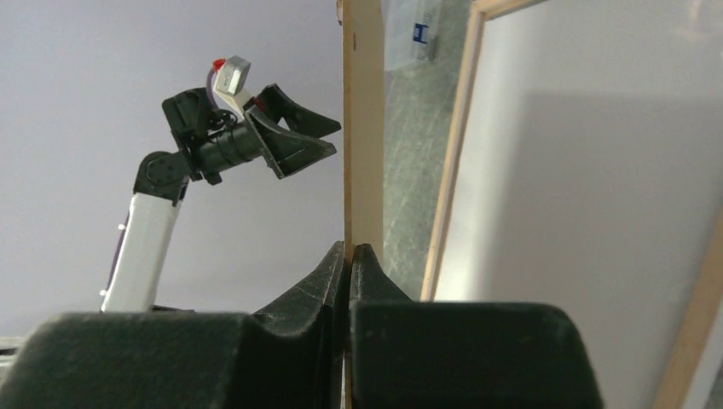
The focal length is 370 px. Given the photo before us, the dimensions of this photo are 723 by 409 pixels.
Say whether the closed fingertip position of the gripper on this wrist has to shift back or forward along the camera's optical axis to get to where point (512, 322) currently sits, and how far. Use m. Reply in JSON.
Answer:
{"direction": "back", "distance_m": 0.117}

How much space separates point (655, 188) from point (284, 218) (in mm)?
711

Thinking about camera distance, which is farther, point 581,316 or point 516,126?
point 516,126

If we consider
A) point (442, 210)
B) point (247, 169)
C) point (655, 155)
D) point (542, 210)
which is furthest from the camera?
point (247, 169)

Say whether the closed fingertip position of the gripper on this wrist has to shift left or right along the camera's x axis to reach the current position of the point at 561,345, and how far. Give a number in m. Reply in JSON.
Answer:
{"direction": "right", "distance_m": 0.022}

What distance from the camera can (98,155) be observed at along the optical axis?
2.306 feet

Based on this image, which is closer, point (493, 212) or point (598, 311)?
point (598, 311)

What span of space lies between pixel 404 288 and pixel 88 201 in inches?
25.21

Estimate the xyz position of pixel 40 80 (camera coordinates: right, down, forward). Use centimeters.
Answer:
(-57.4, -21.4, 64.0)

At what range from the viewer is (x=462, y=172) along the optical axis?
486 mm

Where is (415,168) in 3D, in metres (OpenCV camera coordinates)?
(0.082, -0.060, 0.643)

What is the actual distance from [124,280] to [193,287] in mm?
356

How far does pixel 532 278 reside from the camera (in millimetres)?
360

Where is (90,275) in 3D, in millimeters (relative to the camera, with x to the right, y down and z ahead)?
(-583, 153, 769)

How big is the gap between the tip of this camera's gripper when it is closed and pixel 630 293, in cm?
24.3

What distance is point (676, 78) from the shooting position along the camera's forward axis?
25.0 cm

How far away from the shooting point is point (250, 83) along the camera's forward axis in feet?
2.42

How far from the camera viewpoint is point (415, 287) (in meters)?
0.61

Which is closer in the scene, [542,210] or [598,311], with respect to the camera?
[598,311]

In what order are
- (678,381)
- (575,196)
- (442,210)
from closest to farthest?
1. (678,381)
2. (575,196)
3. (442,210)

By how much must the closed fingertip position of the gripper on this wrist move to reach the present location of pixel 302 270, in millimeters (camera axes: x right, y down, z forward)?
(-156, 147, 758)

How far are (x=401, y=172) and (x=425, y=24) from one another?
25.4cm

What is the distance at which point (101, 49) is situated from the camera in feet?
2.13

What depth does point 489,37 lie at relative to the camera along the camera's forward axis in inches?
17.68

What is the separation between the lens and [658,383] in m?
0.25

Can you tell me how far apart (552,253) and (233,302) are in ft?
2.48

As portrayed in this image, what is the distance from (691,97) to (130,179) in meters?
0.85
